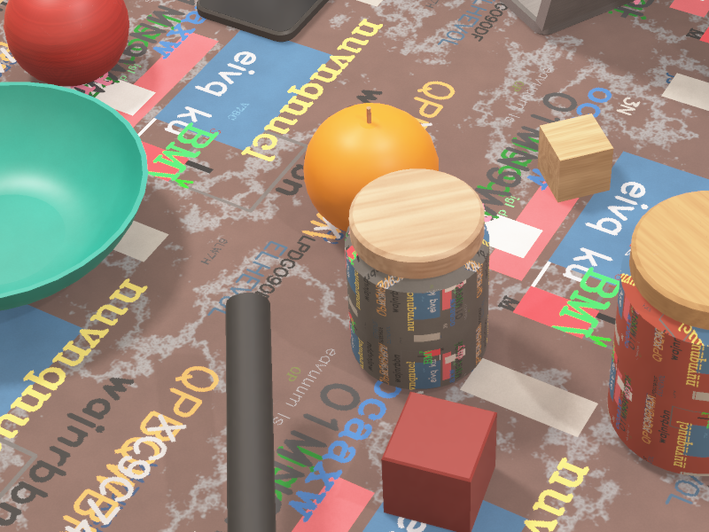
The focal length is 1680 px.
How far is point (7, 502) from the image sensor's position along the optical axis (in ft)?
2.71

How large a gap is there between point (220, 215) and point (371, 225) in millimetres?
174

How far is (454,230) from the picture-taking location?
80.9 cm

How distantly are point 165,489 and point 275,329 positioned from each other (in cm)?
11.7

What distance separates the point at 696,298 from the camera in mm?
742

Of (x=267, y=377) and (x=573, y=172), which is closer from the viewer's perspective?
(x=267, y=377)

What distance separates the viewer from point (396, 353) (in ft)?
2.76

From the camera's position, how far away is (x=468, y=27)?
1.08 m

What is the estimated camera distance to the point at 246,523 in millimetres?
747

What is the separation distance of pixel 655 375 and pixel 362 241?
152 mm

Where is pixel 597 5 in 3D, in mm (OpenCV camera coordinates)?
(155, -166, 1071)

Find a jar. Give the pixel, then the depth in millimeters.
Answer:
(417, 278), 808 millimeters

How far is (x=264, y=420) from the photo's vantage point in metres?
0.78

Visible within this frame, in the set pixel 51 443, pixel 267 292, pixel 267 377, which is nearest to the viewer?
pixel 267 377

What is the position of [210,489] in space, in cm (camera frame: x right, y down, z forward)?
(-7.1, 11.0, 82.7)

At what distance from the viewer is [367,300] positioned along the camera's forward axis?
0.83 meters

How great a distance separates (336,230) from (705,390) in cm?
26.2

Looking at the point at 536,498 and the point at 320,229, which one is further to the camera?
the point at 320,229
